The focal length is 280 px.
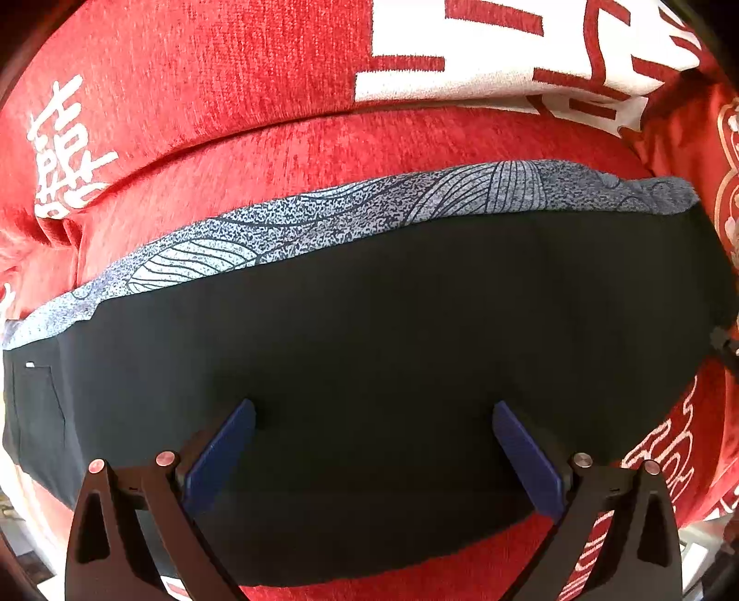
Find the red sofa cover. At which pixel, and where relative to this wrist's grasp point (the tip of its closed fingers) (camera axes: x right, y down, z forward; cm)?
(208, 93), offset (-8.6, -15.0, -3.3)

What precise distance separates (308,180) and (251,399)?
0.111 m

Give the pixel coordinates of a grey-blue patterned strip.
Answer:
[415, 198]

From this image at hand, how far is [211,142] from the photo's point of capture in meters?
0.150

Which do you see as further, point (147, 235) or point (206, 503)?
point (147, 235)

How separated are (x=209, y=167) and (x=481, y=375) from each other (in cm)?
19.3

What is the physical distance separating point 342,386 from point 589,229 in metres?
0.150

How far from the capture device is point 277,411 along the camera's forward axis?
0.102m

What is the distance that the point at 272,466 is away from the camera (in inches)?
3.75

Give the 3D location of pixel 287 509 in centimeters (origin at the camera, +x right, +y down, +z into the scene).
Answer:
(-3.3, 7.7, 8.8)

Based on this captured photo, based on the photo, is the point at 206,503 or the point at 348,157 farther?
the point at 348,157

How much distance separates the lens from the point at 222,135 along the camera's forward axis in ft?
0.444

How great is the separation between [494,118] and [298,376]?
7.72 inches

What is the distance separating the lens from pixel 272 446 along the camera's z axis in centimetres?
9.8

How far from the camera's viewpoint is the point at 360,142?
0.467 ft

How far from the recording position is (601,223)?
119 mm

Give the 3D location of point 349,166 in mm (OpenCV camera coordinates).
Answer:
(-12, -78, 139)

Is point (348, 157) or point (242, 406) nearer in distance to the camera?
point (242, 406)

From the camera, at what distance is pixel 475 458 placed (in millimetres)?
94
